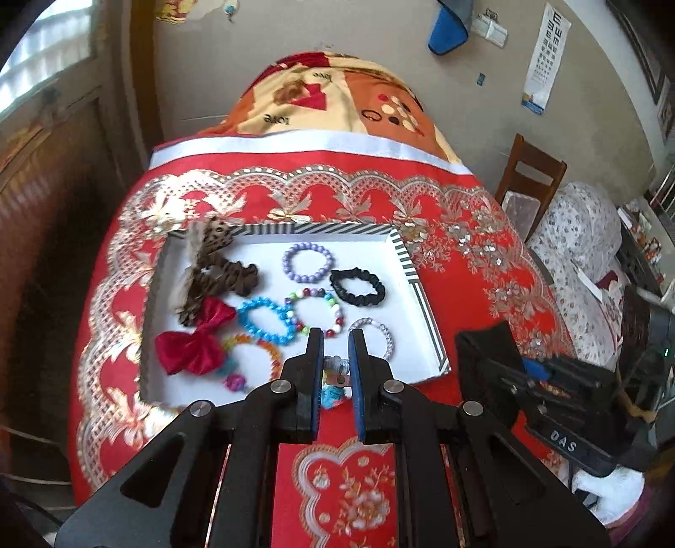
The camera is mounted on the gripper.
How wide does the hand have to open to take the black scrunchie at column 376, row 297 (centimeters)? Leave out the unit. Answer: 6.5
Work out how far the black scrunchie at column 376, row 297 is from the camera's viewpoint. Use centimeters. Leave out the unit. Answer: 32.5
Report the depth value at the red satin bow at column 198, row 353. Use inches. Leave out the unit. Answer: 9.1
